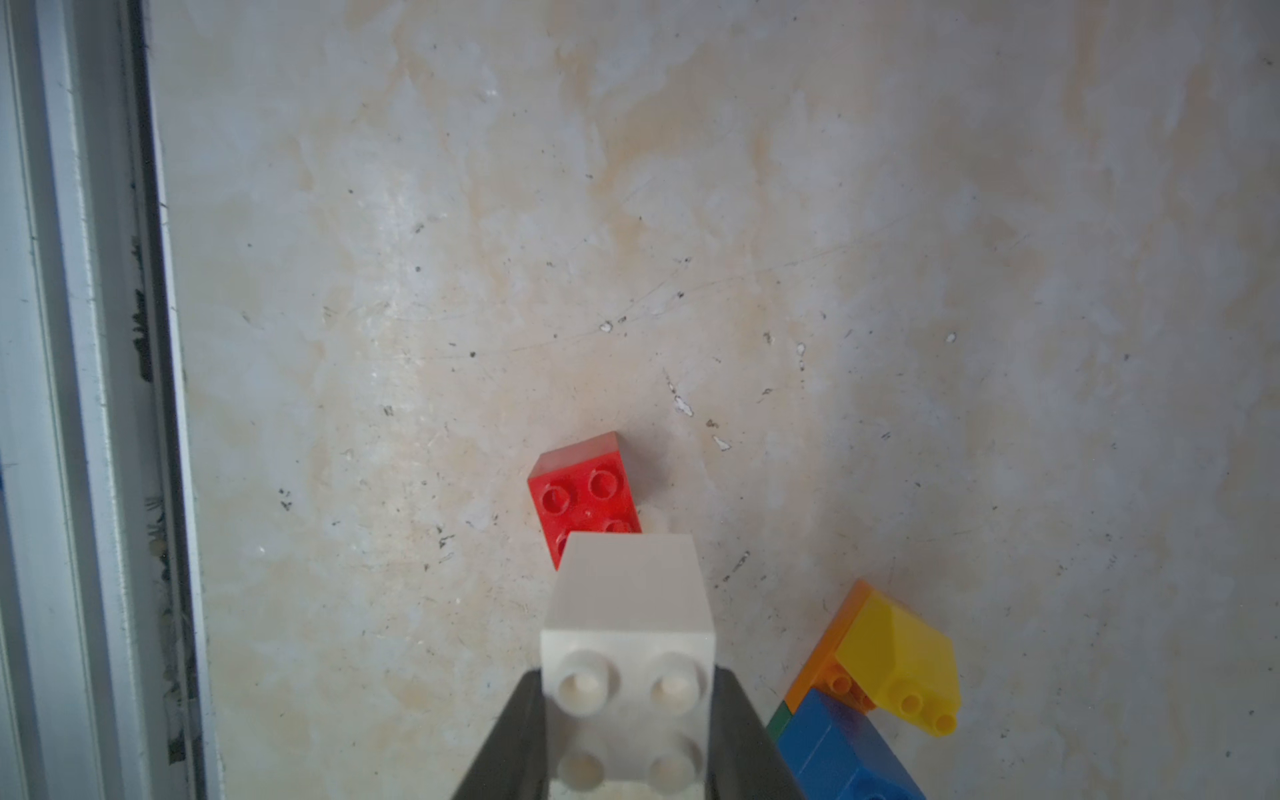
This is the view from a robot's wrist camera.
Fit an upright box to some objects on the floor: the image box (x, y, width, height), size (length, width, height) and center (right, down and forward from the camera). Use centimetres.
yellow toy block: [834, 580, 127, 156], [3.6, 3.0, 4.2], [10.0, 9.1, 17.8] cm

